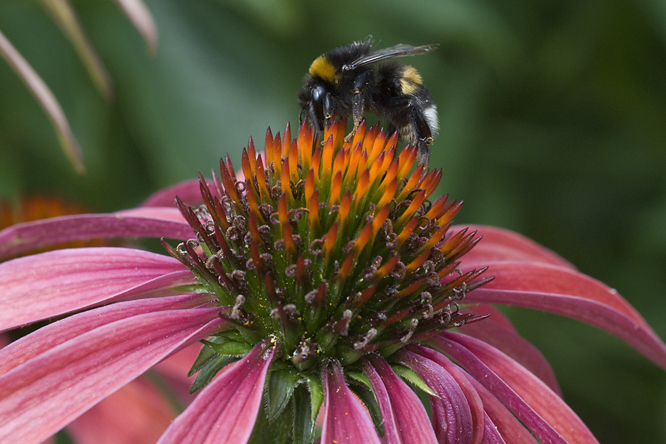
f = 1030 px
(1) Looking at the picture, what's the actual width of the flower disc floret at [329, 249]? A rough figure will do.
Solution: 0.03 metres
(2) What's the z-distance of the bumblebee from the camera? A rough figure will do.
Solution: 0.13 metres
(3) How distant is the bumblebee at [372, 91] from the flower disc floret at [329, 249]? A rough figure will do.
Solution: 0.03 metres
